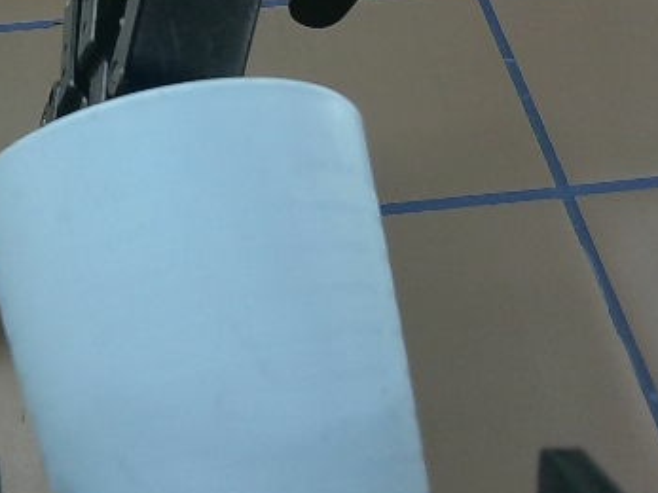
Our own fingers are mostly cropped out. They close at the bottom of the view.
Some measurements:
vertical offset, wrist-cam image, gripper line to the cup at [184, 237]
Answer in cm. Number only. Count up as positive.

+4.5

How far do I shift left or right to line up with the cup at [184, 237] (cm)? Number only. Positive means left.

+1.4

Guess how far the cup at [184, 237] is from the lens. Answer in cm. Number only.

15.0

